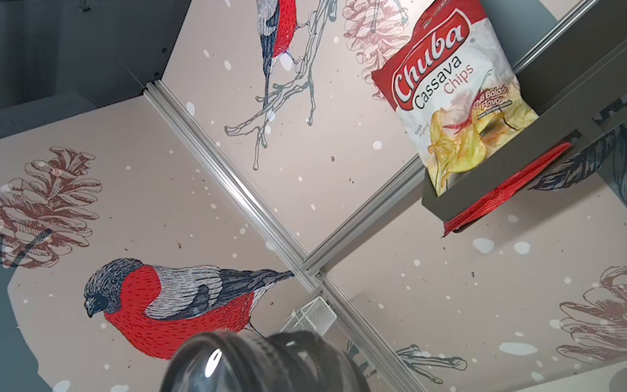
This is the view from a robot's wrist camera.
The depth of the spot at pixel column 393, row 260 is seventy-seven centimetres.
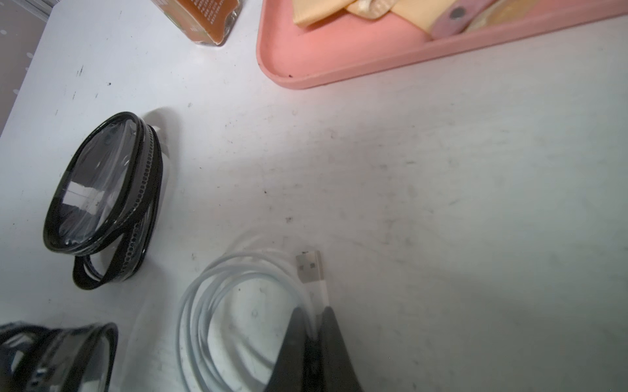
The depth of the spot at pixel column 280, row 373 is six centimetres.
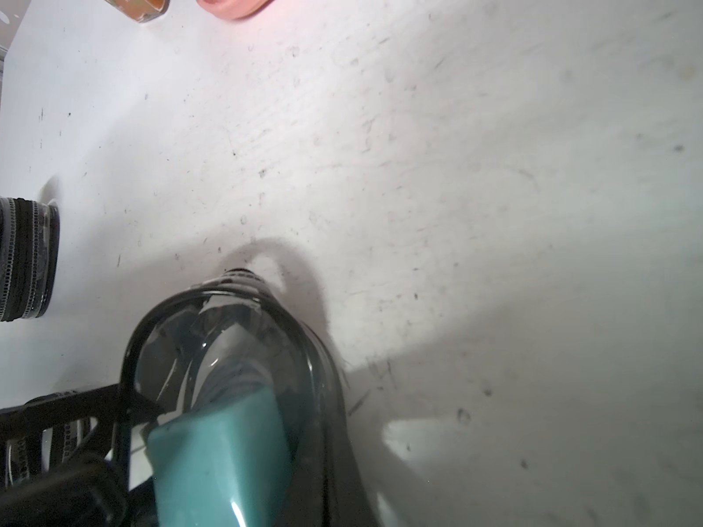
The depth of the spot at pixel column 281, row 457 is nine centimetres.
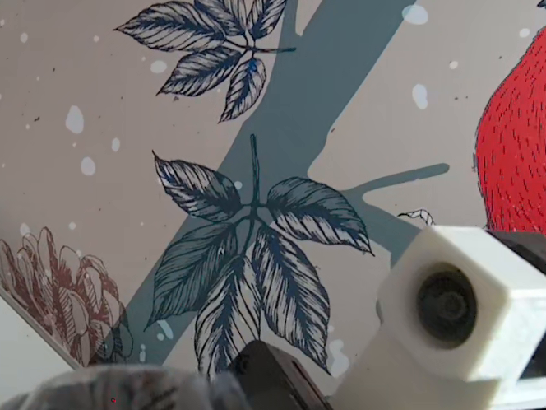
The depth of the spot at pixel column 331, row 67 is sixty-seven centimetres.
